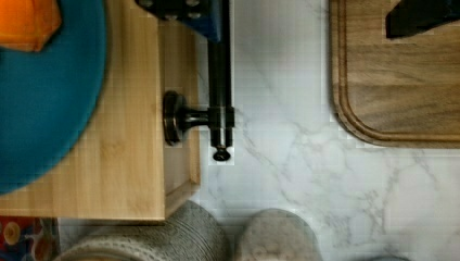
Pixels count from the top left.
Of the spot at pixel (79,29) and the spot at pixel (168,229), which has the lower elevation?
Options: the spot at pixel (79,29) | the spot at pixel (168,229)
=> the spot at pixel (168,229)
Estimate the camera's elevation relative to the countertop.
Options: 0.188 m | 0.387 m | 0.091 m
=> 0.387 m
